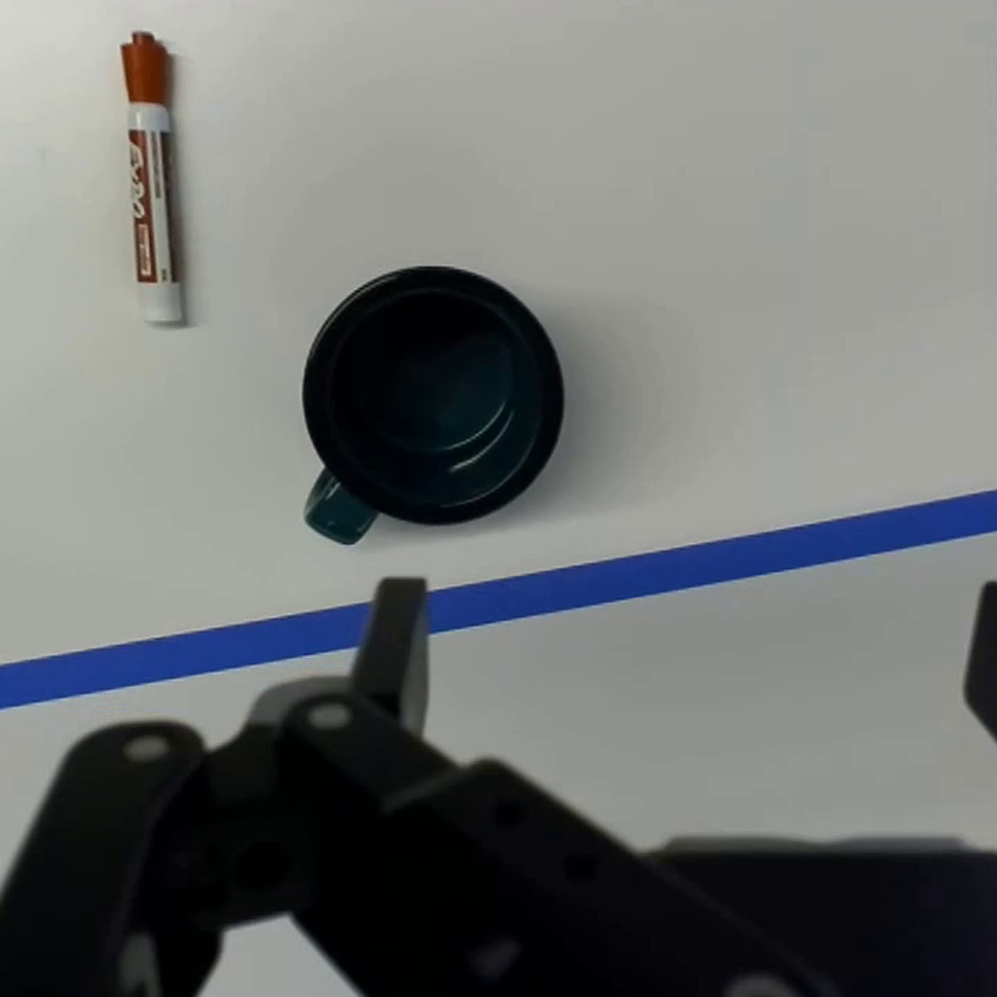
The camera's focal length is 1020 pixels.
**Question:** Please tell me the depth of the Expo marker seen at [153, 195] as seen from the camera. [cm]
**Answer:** 43.9 cm

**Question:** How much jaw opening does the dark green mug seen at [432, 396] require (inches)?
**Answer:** 4.1 in

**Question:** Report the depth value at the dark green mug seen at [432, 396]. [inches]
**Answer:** 19.0 in

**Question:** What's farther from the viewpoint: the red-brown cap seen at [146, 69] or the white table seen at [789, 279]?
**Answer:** the white table

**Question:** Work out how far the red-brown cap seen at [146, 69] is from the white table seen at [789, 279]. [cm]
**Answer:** 30.6 cm

